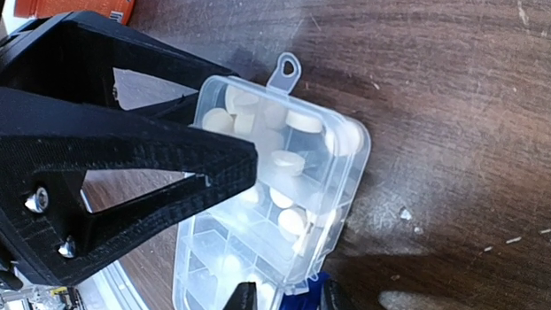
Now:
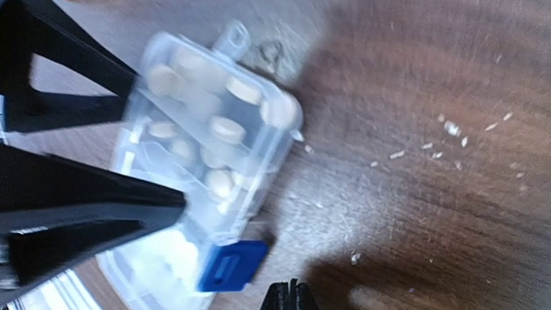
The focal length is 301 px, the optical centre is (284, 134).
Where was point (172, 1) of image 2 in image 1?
[239, 40]
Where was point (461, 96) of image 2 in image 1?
out of view
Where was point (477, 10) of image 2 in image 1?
out of view
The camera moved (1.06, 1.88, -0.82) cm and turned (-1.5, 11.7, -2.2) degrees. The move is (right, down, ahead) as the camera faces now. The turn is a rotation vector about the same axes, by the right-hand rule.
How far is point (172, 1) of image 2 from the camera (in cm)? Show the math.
In image 1: (239, 40)
Lens distortion: too large to triangulate
Depth by eye ≈ 13.4 cm
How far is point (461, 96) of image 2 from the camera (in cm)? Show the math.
In image 1: out of view, so can't triangulate
Depth by eye ≈ 7.5 cm
